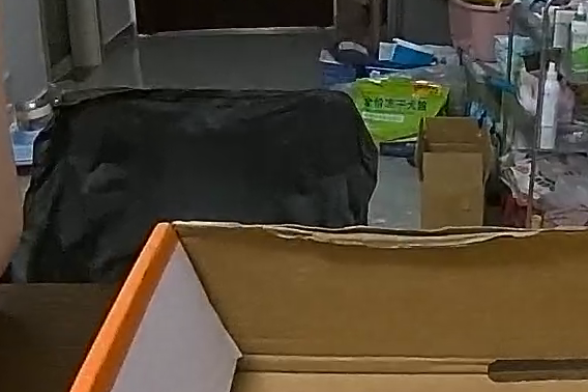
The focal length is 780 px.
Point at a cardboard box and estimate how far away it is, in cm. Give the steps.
Location: (454, 147)
Edges: (419, 173), (489, 173)
Apparent size = 489 − 419 = 70 px
Physical size ≈ 17.8 cm
Distance from the camera = focal length × physical size ÷ apparent size = 780 × 17.8 ÷ 70 = 198.3 cm
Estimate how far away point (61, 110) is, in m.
1.071
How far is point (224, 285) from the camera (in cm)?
31.5
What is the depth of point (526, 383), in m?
0.322
